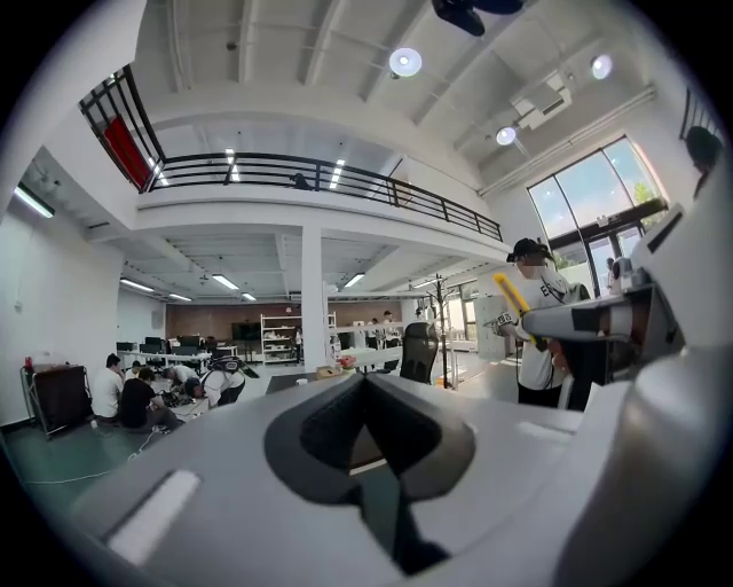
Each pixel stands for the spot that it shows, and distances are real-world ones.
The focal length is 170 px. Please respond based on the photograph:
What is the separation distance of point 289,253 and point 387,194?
2.022 m

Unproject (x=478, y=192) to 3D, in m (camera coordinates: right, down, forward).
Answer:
(3.633, -3.148, 4.379)

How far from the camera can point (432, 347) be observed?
1525mm

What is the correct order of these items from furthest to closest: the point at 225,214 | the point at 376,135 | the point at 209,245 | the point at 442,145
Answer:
the point at 442,145 → the point at 376,135 → the point at 209,245 → the point at 225,214

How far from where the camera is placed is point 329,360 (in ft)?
5.602

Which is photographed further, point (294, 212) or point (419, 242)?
point (419, 242)

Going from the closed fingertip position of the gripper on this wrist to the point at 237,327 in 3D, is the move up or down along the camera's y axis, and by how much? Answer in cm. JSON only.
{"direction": "down", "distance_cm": 109.3}

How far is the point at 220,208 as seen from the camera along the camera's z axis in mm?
1440

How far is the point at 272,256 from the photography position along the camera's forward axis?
2987 millimetres

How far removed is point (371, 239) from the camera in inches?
88.41

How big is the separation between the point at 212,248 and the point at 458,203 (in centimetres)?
540.1

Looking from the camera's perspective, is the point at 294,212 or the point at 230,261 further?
the point at 230,261

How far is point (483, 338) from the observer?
4.295 metres

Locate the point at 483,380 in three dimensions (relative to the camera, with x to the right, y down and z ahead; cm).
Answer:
(225.0, 162.8, 261.1)

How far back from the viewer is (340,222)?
6.460 ft

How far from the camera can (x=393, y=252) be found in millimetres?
2882

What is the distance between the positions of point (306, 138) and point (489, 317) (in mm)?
7003

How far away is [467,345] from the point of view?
519.6cm

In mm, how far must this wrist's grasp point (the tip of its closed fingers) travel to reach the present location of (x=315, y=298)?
1686

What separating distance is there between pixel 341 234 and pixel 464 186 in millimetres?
4452

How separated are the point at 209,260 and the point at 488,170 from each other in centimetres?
799.5

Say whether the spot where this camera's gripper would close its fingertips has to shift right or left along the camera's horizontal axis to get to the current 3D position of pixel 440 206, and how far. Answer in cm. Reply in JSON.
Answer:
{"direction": "right", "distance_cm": 160.0}

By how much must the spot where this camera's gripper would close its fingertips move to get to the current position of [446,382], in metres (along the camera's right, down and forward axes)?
(1.008, 1.041, 1.729)

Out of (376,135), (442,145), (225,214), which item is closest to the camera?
(225,214)

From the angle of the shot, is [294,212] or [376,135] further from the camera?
[376,135]

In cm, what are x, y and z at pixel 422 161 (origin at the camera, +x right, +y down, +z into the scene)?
(140.0, -307.9, 336.3)

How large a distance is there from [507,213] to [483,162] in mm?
2025
